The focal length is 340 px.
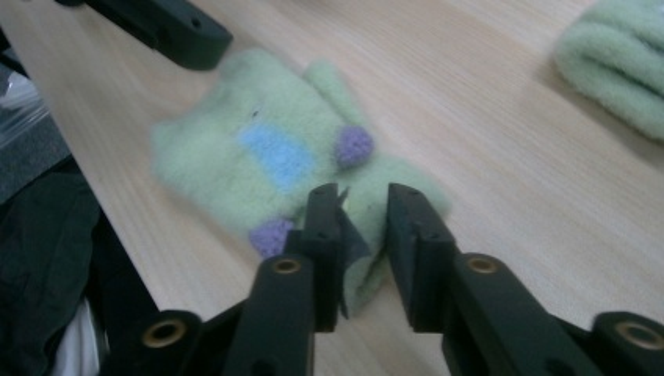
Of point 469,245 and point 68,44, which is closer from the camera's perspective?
point 469,245

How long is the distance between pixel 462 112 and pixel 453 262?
0.093m

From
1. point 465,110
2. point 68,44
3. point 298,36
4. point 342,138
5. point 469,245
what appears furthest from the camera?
point 68,44

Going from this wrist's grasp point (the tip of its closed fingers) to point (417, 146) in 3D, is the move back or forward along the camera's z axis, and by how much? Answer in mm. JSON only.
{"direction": "forward", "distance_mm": 29}

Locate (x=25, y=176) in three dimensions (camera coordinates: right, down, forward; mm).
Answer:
(-940, -35, 1040)

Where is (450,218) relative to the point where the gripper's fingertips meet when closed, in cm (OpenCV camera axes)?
(3.5, 0.5, 1.4)

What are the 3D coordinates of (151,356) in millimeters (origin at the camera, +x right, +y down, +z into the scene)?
(-27, 26, 51)

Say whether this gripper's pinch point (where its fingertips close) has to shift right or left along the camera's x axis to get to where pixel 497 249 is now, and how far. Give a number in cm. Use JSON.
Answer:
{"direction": "right", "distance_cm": 5.0}

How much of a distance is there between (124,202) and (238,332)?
0.435 ft

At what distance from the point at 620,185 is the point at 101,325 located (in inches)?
11.37

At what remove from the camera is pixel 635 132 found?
0.420 ft

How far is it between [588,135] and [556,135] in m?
0.011

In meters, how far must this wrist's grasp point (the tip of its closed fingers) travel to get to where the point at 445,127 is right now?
0.059

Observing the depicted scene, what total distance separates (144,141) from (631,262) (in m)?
0.204

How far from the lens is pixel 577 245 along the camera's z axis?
11.6 cm

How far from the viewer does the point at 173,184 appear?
0.375 ft

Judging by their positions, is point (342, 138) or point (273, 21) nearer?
point (342, 138)

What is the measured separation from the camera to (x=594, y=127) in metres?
0.132

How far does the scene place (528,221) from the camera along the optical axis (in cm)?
12.2

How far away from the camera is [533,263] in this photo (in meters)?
0.116

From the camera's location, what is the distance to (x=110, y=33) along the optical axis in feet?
0.674

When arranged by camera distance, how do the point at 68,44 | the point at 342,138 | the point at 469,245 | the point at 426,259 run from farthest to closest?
the point at 68,44
the point at 469,245
the point at 342,138
the point at 426,259

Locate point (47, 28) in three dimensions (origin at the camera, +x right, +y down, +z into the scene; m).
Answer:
(-0.183, -0.102, 0.218)

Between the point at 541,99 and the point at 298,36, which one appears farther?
the point at 298,36

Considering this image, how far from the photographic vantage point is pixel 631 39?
0.120 metres

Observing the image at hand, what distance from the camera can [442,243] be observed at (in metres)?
0.070

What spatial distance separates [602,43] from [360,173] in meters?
0.105
